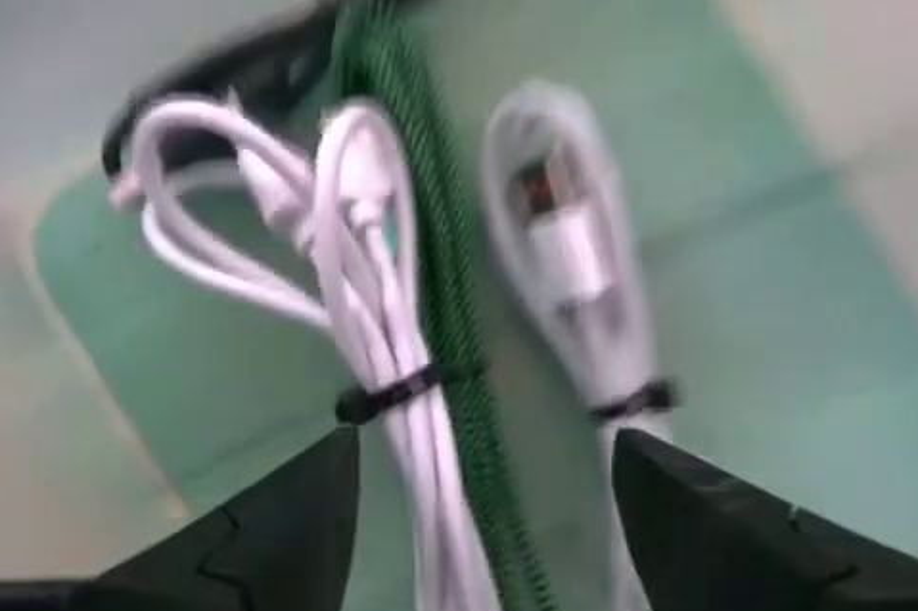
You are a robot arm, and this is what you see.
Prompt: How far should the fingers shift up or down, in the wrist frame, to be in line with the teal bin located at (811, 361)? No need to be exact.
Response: 8 millimeters up

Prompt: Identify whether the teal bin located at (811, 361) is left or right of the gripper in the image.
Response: right

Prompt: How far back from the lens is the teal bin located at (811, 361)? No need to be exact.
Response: 130 millimeters

